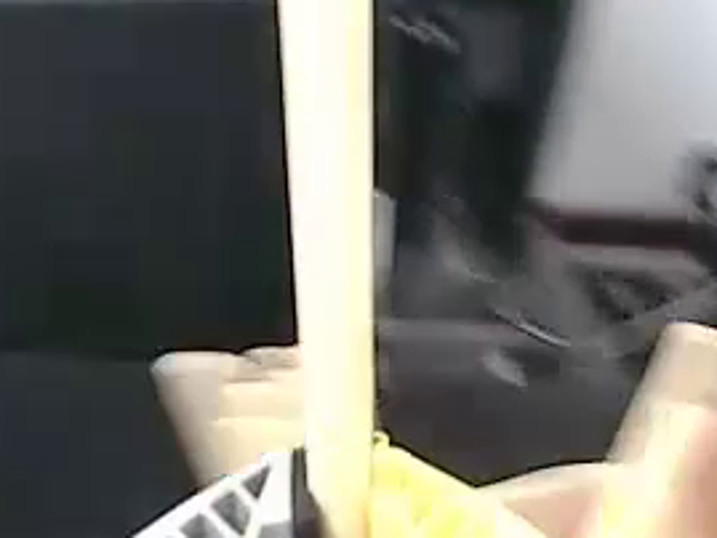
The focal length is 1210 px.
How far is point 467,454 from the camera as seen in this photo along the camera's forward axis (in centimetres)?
47.3

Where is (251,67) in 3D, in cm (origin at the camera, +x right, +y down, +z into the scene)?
(-4.4, -8.3, 50.4)

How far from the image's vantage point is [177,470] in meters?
0.457

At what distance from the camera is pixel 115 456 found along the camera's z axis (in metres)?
0.459

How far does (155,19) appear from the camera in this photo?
19.09 inches

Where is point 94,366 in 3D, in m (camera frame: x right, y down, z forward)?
(-0.108, 0.040, 0.500)

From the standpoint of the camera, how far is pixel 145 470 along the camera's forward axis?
17.92 inches

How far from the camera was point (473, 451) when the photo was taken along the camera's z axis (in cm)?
47.4

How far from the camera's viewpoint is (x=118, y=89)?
50.0 centimetres

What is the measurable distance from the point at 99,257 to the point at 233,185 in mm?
69

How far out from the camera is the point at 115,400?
19.08 inches

